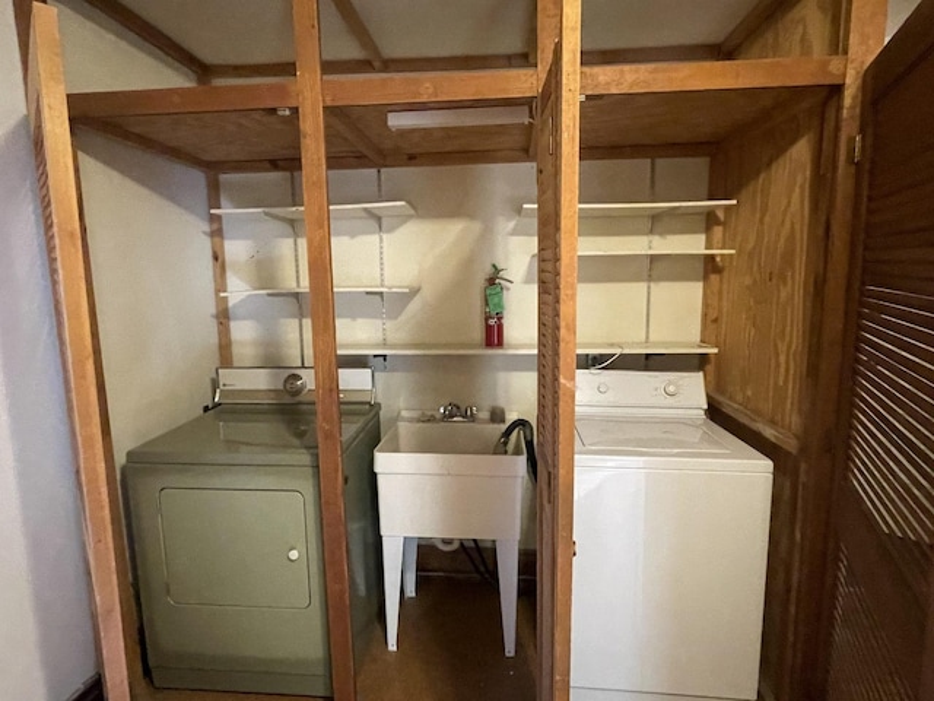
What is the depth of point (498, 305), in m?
2.193
